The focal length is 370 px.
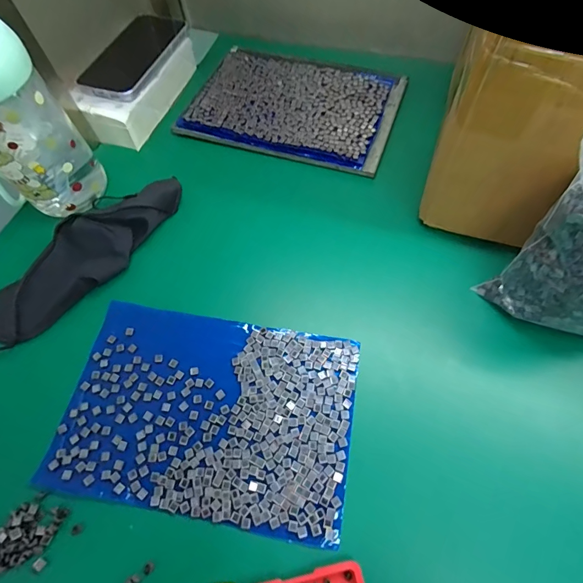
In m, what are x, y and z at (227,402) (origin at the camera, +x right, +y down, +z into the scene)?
(-0.051, 0.088, 0.296)

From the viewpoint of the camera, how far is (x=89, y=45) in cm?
43.5

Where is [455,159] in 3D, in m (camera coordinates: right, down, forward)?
(0.129, -0.104, 0.293)

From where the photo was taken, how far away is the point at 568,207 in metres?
0.240

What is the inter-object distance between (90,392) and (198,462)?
0.110 metres

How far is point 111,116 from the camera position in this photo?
1.366 ft

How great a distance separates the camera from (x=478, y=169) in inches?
11.54

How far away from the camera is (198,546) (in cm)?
25.2

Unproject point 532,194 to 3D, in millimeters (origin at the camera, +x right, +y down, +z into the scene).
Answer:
(189, -76, 291)

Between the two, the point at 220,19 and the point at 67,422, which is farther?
the point at 220,19

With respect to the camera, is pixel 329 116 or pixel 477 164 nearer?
pixel 477 164

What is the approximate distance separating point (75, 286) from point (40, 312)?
0.118 ft

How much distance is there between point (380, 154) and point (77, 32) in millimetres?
365

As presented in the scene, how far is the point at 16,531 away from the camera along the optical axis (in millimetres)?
258

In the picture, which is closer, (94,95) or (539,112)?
(539,112)

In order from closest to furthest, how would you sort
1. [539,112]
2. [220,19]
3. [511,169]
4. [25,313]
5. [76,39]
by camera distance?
[539,112], [511,169], [25,313], [76,39], [220,19]

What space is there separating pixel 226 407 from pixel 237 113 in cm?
34.2

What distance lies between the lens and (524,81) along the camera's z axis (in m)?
0.232

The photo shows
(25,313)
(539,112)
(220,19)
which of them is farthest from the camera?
(220,19)

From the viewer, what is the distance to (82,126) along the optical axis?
1.407ft

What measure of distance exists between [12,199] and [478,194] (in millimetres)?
467

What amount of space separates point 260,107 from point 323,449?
1.271 ft

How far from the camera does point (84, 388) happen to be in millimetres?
309
